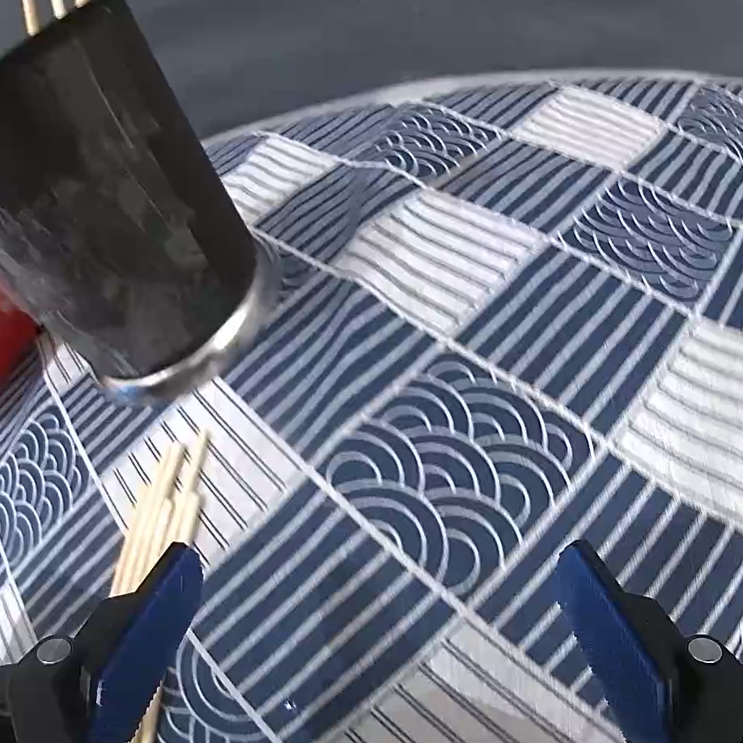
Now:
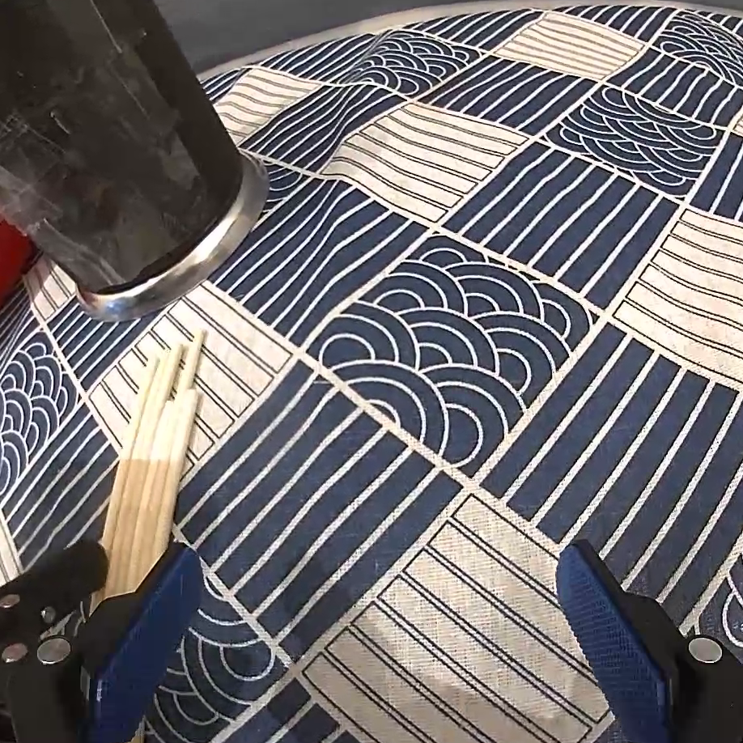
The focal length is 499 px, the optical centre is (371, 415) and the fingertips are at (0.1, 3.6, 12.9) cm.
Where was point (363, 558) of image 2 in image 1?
[363, 673]
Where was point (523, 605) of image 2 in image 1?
[507, 721]
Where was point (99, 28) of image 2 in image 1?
[109, 122]
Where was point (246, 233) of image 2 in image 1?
[259, 328]
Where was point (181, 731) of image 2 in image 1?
out of view
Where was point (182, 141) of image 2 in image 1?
[195, 237]
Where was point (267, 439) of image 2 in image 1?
[276, 552]
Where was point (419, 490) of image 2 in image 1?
[417, 613]
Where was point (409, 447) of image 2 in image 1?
[410, 571]
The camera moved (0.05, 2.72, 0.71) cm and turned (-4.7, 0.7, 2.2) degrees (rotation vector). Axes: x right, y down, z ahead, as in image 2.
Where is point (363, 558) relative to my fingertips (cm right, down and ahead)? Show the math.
In image 1: (363, 673)
Lens distortion: too large to triangulate
Depth ≈ 14.0 cm
Right of the camera = (x - centre x) * depth / focal length = (363 - 371) * 14.0 / 499 = -0.2 cm
Down from the camera = (y - centre y) * depth / focal length = (558 - 415) * 14.0 / 499 = 4.0 cm
Offset = (right, down, depth) - fingertips = (-0.2, 4.0, 14.0) - (0.1, 3.6, 12.9) = (-0.3, 0.4, 1.1) cm
Between the fingers? maybe
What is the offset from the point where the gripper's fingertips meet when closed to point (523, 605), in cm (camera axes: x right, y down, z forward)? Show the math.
In image 1: (507, 721)
Lens distortion: too large to triangulate
Depth ≈ 12.3 cm
Right of the camera ≈ 4.1 cm
Down from the camera ≈ 5.1 cm
Offset = (right, down, depth) - fingertips = (4.1, 5.1, 12.3) - (0.1, 3.6, 12.9) = (4.0, 1.5, -0.6) cm
Between the fingers? maybe
